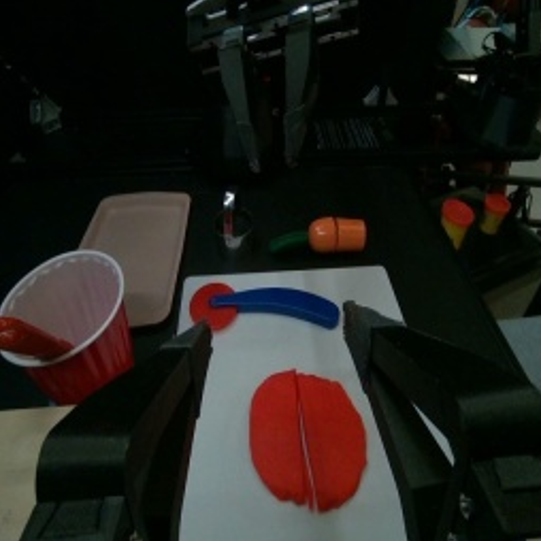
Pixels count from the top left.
How far is the spot at (252,503) from where the picture was taken in centimeters? Leave out the unit. 28.9
How far off is the pinkish tray at pixel (133,226) from whoever took this picture in centimeters? Leave out the unit. 51.4
What distance separates the white cutting board at pixel (222,456) from the blue knife at pixel (271,309) in centimeters? Leave out the unit. 14.3
Could you estimate how much farther the spot at (28,237) is from the camera than the blue knife at pixel (271,309) in centimeters? Leave out the unit. 10.0
how far away is the white cutting board at pixel (222,456) from the camera in this shot
Measure in centimeters. Leave out the unit. 31.3
Distance, the pinkish tray at pixel (133,226) to the spot at (214,420) in centimeters? Leave out the unit. 28.9
Need depth of the spot at (401,267) from the camera. Measure in centimeters. Leave out the unit. 47.2
